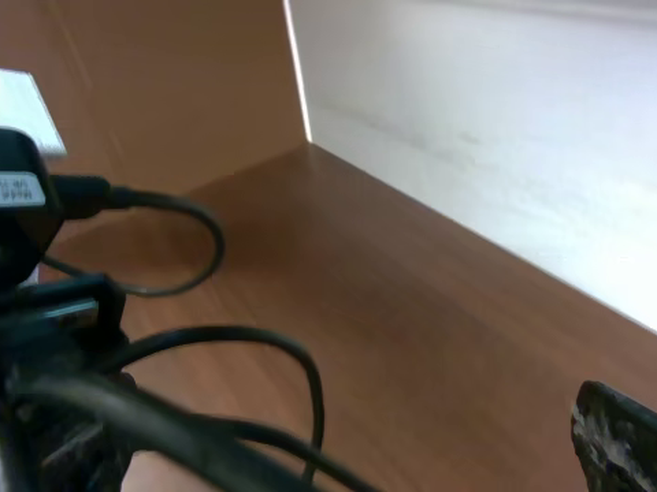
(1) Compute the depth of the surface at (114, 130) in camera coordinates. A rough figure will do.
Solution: Around 89 cm.
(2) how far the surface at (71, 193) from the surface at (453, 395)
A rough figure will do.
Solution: Around 51 cm.
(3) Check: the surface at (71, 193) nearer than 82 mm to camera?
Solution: No.
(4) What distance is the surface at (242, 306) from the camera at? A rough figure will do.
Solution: Around 71 cm.
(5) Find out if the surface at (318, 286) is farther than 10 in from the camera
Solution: Yes.
